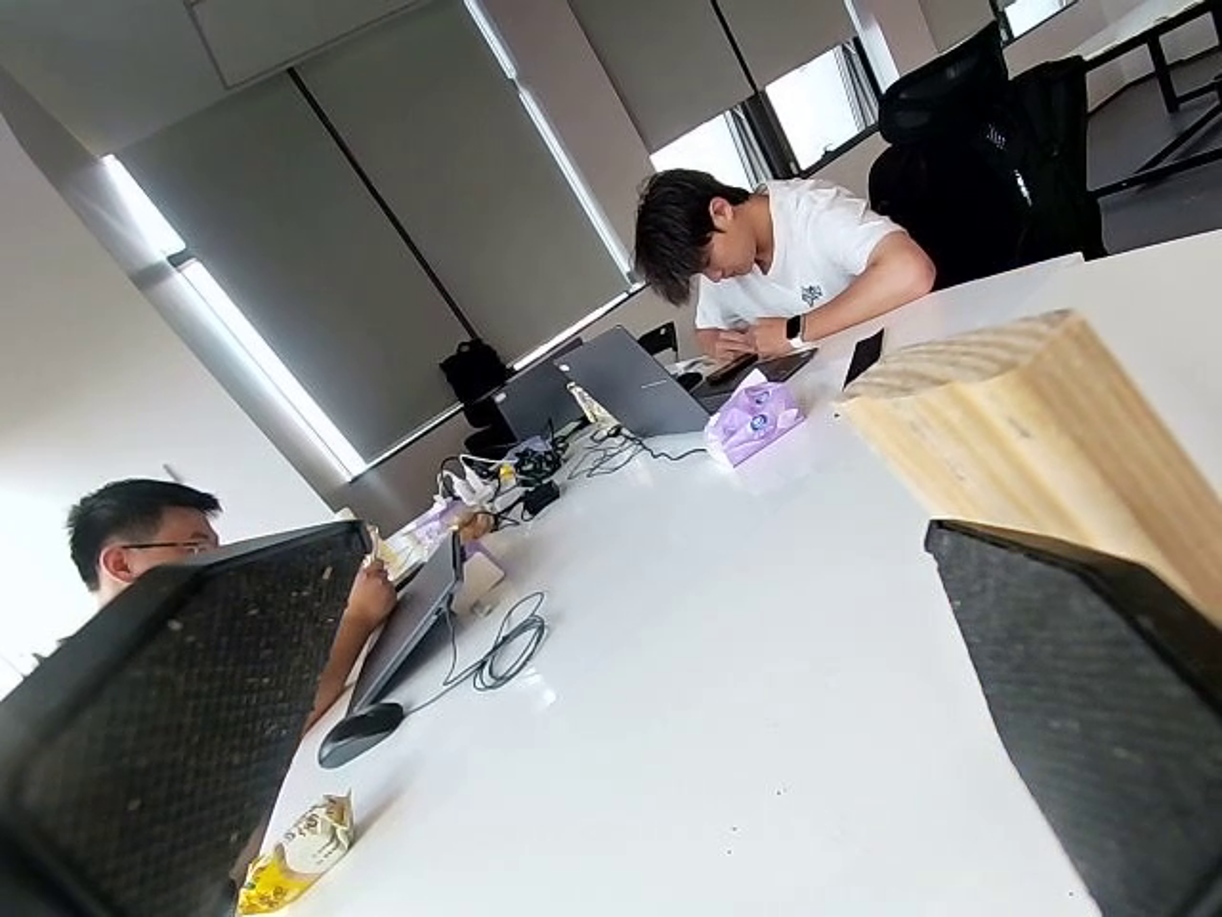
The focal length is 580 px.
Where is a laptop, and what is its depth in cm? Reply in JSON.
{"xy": [613, 367], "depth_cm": 97.0}
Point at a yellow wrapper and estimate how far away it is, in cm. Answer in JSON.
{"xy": [316, 841], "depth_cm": 47.7}
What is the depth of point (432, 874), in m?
0.416
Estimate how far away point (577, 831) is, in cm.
37.6
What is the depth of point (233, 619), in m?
0.063
